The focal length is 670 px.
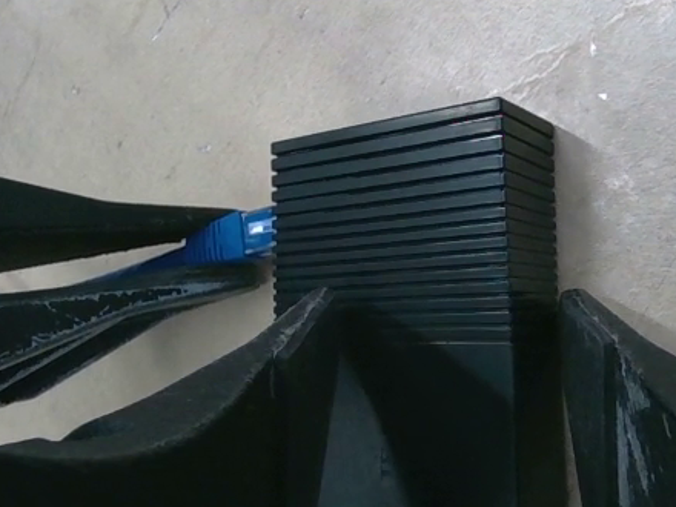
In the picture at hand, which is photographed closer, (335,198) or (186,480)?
(186,480)

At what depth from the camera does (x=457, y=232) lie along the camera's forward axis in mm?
138

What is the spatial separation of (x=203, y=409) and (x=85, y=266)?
0.607 ft

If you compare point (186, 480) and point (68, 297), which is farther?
point (68, 297)

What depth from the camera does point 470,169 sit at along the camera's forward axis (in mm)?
137

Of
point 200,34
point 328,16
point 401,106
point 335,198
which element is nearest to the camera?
point 335,198

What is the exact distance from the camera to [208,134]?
23.7cm

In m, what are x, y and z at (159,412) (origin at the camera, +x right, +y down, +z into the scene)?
(-0.023, 0.021, 0.094)

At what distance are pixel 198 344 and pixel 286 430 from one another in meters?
0.134

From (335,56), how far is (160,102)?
0.276 ft

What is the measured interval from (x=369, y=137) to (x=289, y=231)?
0.032 metres

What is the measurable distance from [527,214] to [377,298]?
0.125 feet

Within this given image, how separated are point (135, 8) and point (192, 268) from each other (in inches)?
5.16

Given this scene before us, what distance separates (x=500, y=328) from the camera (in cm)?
13.1

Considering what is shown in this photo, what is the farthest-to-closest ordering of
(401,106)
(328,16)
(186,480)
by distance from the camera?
1. (328,16)
2. (401,106)
3. (186,480)

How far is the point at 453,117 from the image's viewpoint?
14.0 cm

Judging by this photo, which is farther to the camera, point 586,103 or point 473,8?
point 473,8

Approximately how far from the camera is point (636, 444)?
80mm

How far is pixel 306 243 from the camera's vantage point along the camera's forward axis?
0.165m

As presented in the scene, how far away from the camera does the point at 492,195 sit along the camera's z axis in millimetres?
134

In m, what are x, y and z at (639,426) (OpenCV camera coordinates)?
(0.039, 0.023, 0.082)

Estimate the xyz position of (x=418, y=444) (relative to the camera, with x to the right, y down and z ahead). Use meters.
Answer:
(0.017, 0.040, 0.141)

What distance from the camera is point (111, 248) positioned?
194 millimetres
